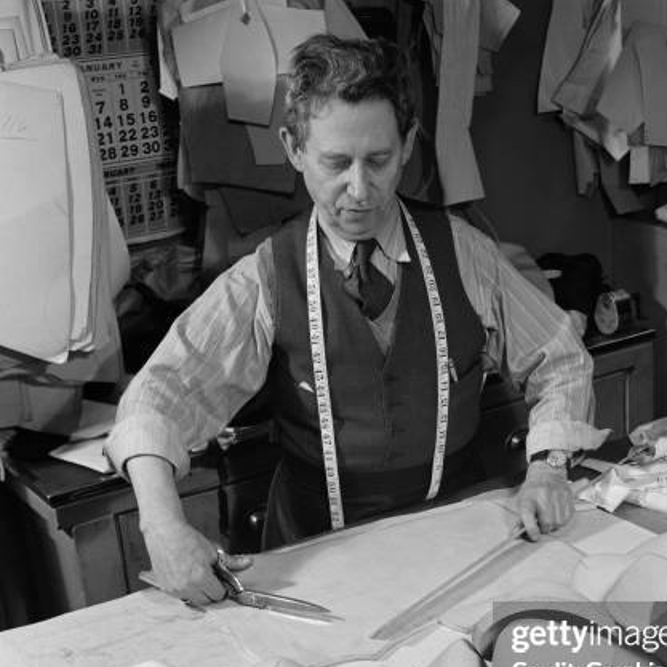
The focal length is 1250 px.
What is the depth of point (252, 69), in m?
3.027
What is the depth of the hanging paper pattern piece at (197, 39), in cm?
297.9
